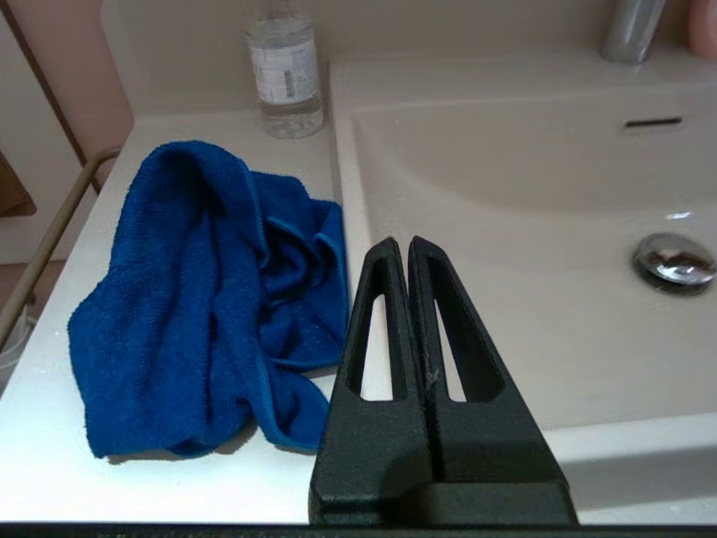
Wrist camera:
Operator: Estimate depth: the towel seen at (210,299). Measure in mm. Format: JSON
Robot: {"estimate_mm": 281}
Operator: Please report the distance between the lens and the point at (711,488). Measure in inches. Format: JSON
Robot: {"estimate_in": 9.1}
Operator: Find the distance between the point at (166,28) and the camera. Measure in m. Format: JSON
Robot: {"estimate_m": 0.496}
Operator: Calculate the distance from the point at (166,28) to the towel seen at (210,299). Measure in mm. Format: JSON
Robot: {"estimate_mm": 357}
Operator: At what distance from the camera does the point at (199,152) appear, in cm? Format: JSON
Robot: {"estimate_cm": 27.3}
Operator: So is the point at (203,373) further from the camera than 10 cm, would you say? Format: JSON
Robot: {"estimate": true}
